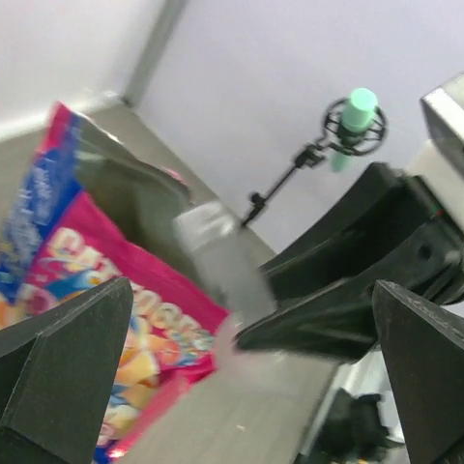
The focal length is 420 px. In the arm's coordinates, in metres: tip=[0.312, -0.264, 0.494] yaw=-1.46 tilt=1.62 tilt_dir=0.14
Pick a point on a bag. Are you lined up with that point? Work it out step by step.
Bag: at (88, 234)
Spot straight below the gripper: below the picture
Error right in the picture ≈ -0.051 m
Error up in the picture ≈ 0.144 m
Picture right, in the arm's axes = (cos(yaw), sin(yaw)) = (cos(-1.46), sin(-1.46)) = (0.111, -0.994)
Picture up, in the arm's axes = (-sin(yaw), cos(yaw)) = (0.994, 0.111)
Move = error right × picture right + error up × picture up = -0.051 × (0.111, -0.994) + 0.144 × (0.994, 0.111) = (0.137, 0.067) m
New position = tip + move = (0.312, -0.264) + (0.137, 0.067) = (0.449, -0.197) m
Distance to move = √(0.137² + 0.067²) = 0.153 m
Lined up (within 0.02 m)? 0.153 ≥ 0.02, so no
